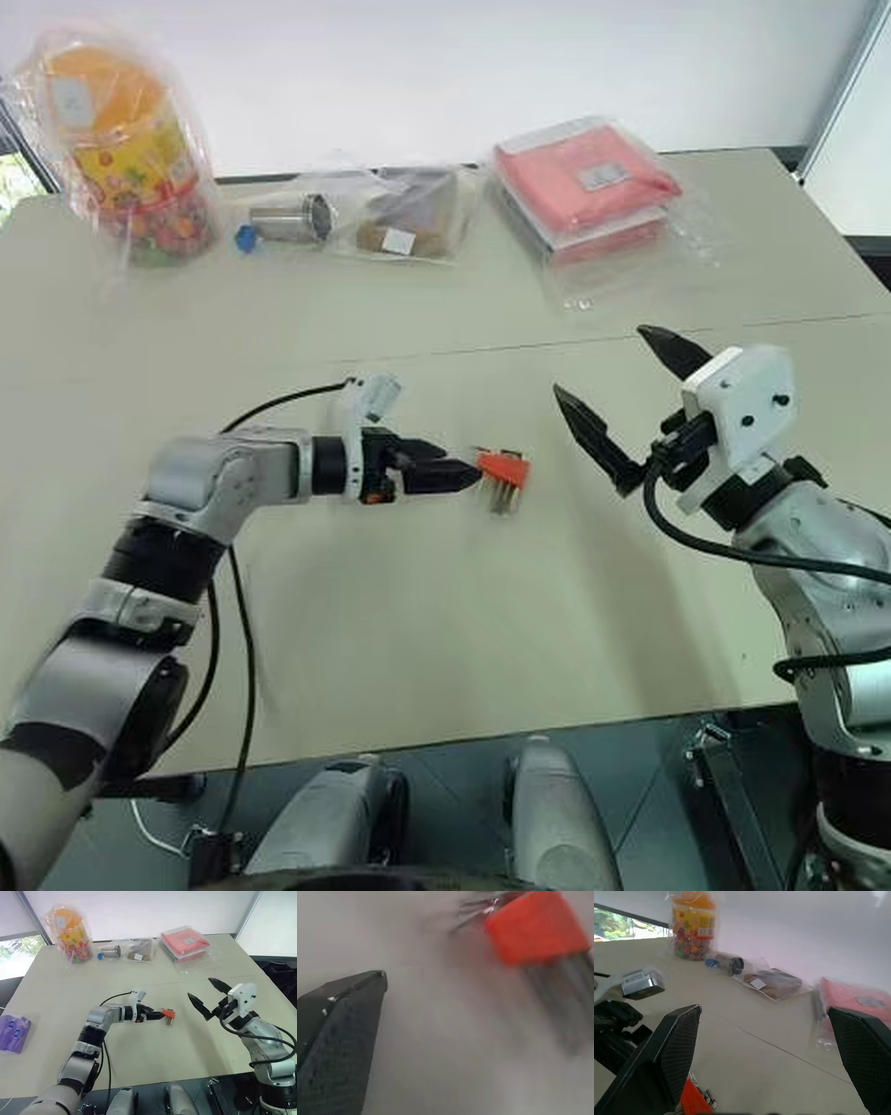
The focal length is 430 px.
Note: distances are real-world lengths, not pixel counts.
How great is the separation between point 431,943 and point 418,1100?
41mm

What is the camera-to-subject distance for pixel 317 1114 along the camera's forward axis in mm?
70

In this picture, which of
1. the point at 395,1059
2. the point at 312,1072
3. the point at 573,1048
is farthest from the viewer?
the point at 573,1048

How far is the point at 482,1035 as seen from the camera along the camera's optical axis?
0.374 ft

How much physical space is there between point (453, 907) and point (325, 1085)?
68 mm

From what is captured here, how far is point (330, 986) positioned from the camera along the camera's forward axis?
8.8cm

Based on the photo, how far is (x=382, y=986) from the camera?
0.330 ft

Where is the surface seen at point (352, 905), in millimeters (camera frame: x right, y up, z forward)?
(-23, 24, 106)

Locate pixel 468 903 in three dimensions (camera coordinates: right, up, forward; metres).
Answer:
(0.007, 0.030, 0.126)

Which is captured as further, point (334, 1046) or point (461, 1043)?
point (461, 1043)

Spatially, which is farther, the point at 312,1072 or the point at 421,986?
the point at 421,986

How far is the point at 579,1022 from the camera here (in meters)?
0.131

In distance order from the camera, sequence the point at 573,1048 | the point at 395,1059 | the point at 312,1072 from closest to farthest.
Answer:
the point at 312,1072 < the point at 395,1059 < the point at 573,1048

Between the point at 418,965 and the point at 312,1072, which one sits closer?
the point at 312,1072

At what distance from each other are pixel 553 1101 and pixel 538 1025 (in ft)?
0.070

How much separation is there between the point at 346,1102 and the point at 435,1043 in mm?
31

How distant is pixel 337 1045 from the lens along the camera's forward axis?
0.076 meters

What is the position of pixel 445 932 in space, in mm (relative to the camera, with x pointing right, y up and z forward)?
(0, 20, 119)

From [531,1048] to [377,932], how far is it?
0.173 feet

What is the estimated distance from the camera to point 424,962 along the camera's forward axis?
111mm

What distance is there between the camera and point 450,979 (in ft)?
0.375

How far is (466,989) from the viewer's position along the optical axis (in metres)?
0.116

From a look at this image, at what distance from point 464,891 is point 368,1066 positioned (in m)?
0.061
